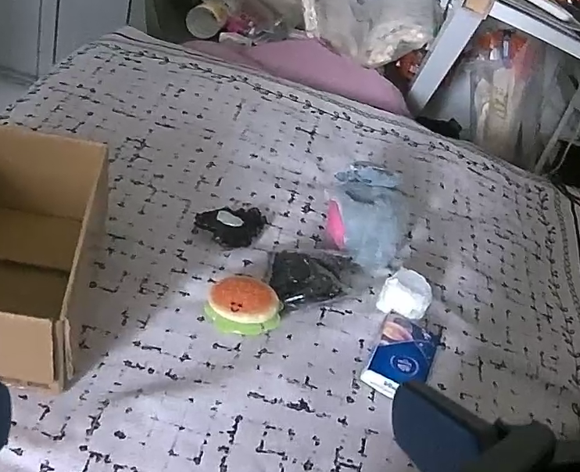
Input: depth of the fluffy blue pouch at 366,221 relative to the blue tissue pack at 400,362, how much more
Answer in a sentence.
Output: It's 0.088 metres farther away.
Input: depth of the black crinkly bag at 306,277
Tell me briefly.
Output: 0.522 metres, roughly.
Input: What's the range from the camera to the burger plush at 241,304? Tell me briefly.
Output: Somewhere near 0.478 metres.
